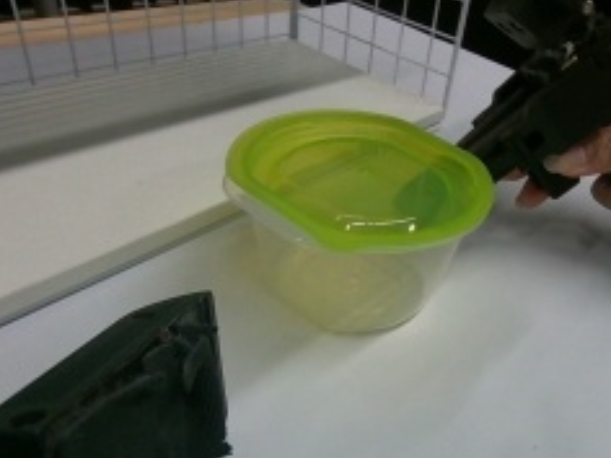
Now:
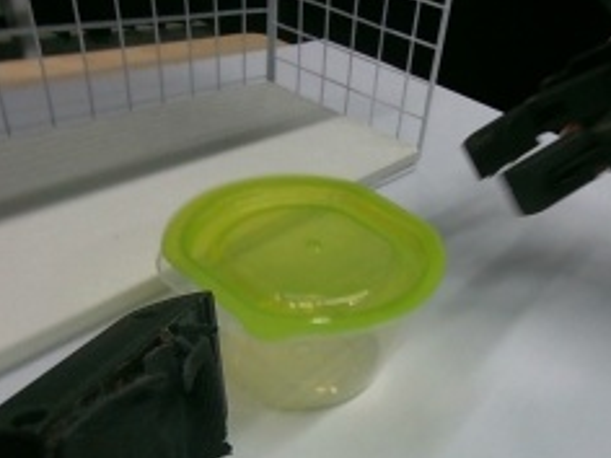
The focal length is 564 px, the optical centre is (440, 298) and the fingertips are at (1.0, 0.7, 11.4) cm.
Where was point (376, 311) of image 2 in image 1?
[430, 232]
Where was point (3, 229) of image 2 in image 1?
[29, 172]
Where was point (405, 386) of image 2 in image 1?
[446, 323]
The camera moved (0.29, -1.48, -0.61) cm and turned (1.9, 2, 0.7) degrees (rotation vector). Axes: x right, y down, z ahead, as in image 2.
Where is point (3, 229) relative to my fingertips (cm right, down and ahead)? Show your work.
In image 1: (29, 172)
Lens distortion: small
Without the rotation = (29, 172) rotated by (-1.9, -2, -0.7) degrees = (0, 194)
Parallax in y = 194 - 229 = -35 px
Pixels from centre = 194 - 298 = -104 px
Depth = (focal length * move down - pixels from centre * move ahead) / parallax = (564 * (-1.48) - (-104) * (-0.61)) / (-35) = (-834.72 - 63.44) / (-35) = -898.16 / (-35) = 25.7 cm
Right of the camera ≈ -20.1 cm
Down from the camera ≈ -3.2 cm
From the fingertips = (right, down, depth) - fingertips = (-20.1, -3.2, 25.7) - (1.0, 0.7, 11.4) = (-21.1, -3.9, 14.3) cm
If I closed now, would that point be between the fingertips? no
